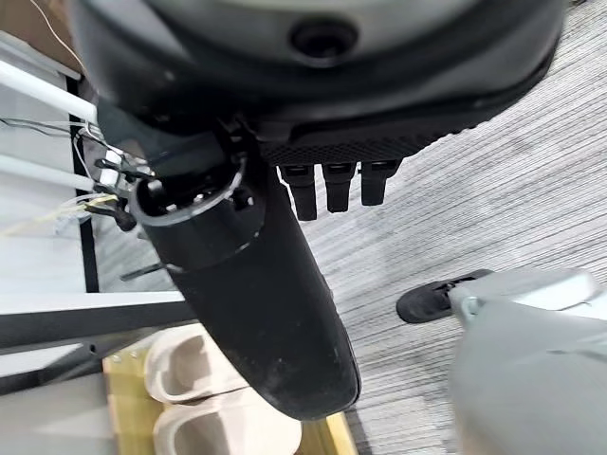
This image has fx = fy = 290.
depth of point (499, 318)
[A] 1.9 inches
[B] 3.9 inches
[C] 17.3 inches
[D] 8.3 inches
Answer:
D
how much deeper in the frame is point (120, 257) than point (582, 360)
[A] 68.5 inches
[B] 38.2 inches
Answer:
B
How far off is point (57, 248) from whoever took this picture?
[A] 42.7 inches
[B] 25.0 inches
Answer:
A
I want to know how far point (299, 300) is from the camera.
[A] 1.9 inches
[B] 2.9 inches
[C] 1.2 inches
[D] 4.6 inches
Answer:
B
